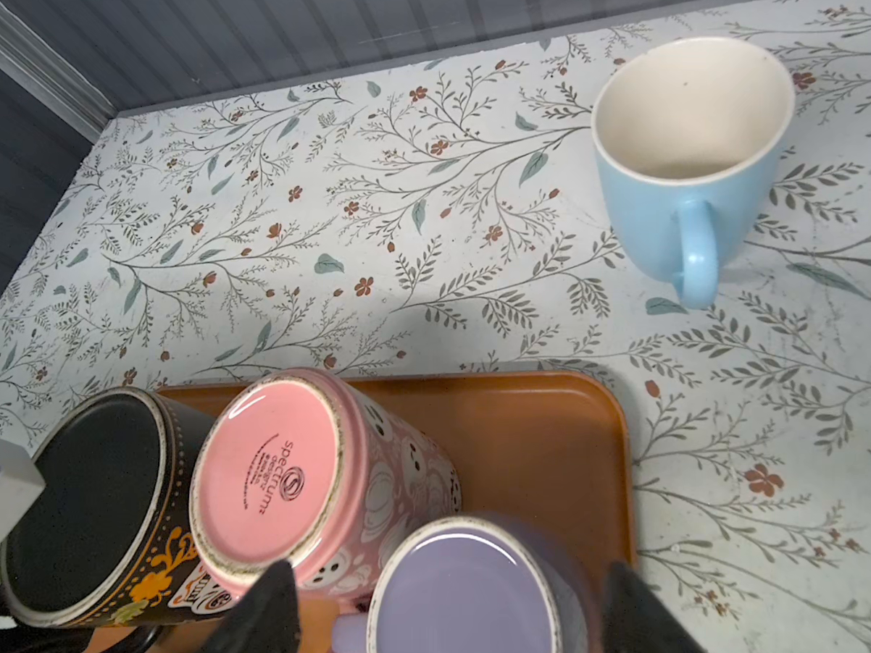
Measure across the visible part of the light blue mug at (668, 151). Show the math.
Physical span ≈ 8.5 cm
Edge pixels: (592, 116), (765, 196)
Apparent span = √((765 − 592)² + (196 − 116)²) = 191 px
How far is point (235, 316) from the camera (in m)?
0.418
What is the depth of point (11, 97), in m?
0.646
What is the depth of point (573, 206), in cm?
34.3
